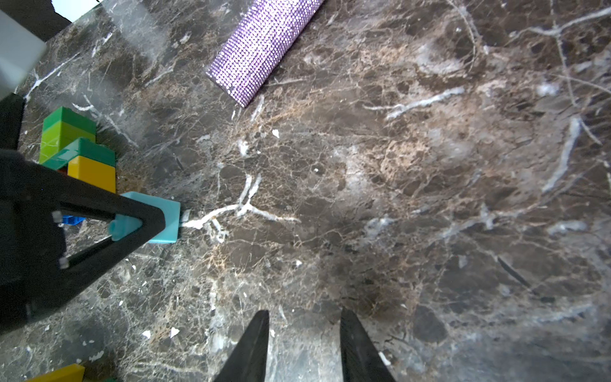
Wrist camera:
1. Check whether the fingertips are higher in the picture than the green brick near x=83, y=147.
no
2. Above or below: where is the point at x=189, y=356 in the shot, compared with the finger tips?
below
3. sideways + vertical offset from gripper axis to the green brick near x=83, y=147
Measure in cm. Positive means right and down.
(-21.6, -3.4)
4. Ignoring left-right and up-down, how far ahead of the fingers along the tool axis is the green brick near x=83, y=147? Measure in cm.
14.3
